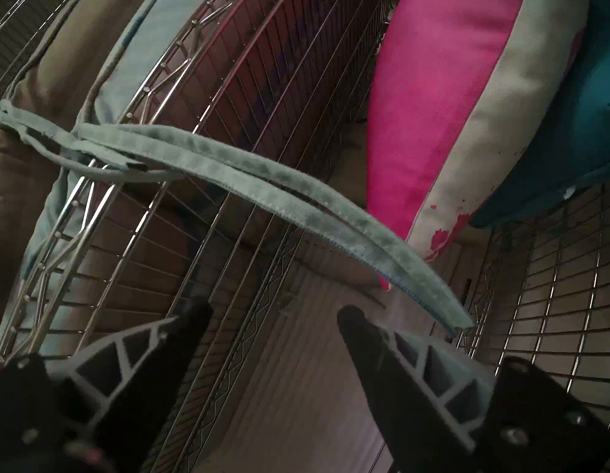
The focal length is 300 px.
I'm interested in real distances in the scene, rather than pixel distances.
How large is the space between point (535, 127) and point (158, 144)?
262mm

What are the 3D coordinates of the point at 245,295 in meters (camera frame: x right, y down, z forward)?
(-0.094, 0.096, 0.481)

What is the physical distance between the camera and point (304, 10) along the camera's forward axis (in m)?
0.305

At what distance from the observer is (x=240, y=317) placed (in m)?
0.491

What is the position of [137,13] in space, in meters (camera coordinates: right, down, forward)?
(-0.145, -0.200, 0.225)

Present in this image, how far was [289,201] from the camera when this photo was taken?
12.3 centimetres

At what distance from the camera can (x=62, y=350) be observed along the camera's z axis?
17.0 centimetres

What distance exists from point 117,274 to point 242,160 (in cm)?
14.0

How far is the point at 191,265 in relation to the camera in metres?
0.291

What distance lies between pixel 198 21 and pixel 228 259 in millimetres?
256

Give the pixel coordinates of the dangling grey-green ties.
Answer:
(263,186)

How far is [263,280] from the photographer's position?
1.724 feet

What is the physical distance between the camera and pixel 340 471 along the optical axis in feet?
2.012

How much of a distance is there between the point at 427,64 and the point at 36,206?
35.8cm

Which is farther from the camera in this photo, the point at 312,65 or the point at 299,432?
the point at 299,432

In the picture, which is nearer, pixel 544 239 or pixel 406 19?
pixel 406 19

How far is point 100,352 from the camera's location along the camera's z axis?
73mm
